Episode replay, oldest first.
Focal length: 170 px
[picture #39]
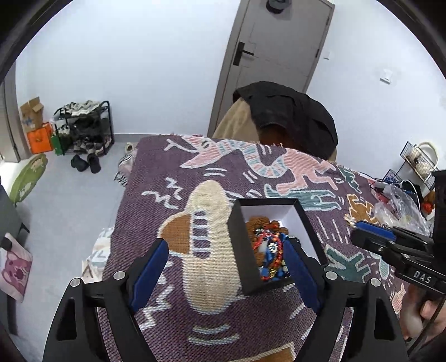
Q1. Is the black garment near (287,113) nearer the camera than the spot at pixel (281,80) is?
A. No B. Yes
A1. B

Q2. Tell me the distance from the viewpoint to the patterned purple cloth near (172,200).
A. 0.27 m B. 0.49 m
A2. A

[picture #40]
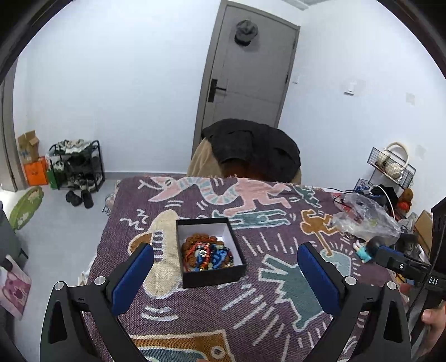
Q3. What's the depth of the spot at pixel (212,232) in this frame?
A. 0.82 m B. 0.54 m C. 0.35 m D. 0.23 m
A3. C

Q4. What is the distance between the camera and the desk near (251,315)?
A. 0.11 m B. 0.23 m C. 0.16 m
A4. B

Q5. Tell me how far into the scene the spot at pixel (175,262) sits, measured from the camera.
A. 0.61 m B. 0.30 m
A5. B

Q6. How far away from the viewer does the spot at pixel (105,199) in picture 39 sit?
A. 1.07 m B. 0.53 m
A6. A

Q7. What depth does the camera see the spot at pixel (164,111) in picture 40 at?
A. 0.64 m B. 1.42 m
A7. B

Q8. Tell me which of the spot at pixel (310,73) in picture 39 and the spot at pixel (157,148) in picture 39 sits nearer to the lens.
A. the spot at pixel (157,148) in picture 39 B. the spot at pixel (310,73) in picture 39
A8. A

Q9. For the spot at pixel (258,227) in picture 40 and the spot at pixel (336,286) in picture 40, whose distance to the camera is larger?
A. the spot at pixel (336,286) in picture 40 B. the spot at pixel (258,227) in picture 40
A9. B

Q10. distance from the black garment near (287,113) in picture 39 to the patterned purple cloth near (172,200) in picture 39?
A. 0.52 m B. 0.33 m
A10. A

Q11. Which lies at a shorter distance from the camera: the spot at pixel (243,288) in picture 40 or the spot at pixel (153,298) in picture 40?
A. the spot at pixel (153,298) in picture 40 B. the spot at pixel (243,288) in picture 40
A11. A

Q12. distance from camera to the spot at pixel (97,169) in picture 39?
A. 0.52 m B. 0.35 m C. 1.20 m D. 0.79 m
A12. C

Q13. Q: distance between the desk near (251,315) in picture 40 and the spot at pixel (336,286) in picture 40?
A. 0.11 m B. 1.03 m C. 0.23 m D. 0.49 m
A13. C

